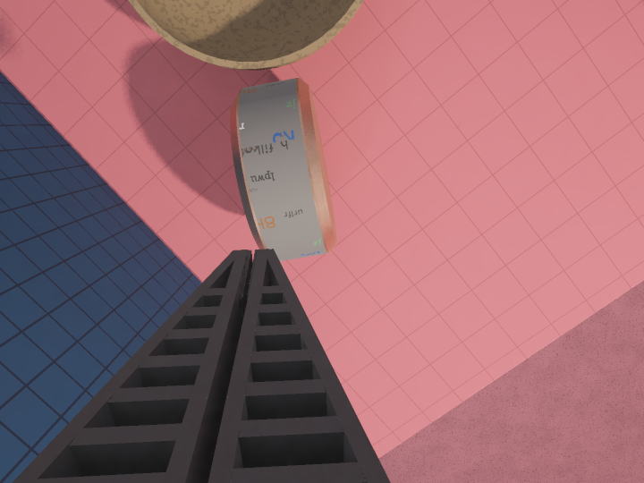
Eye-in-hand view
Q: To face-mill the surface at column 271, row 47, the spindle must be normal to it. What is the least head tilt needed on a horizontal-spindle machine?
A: 42°
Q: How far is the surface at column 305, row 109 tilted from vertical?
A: 32°
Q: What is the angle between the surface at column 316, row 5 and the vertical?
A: 54°
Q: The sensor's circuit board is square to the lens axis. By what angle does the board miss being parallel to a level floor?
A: 15°
